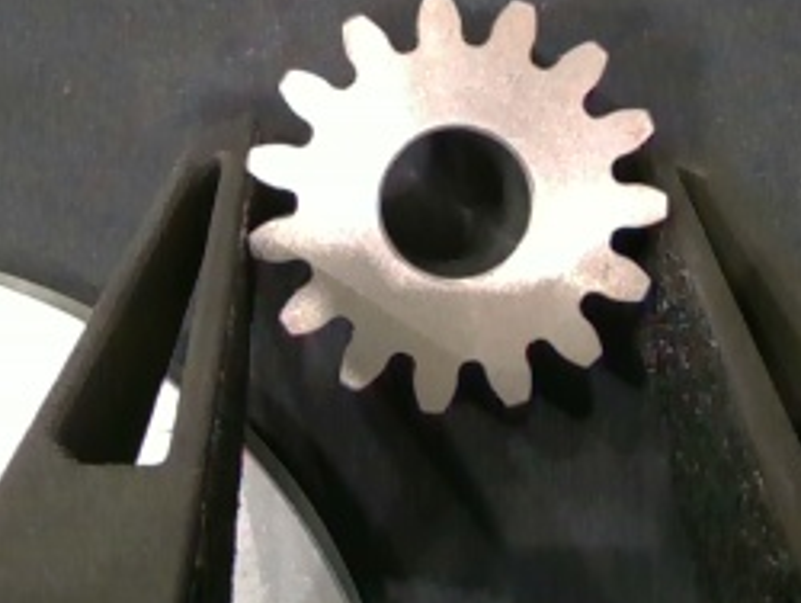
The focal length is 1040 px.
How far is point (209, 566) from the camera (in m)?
0.08
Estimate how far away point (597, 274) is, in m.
0.11
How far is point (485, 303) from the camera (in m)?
0.11
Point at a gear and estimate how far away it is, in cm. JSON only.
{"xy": [462, 200], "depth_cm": 12.7}
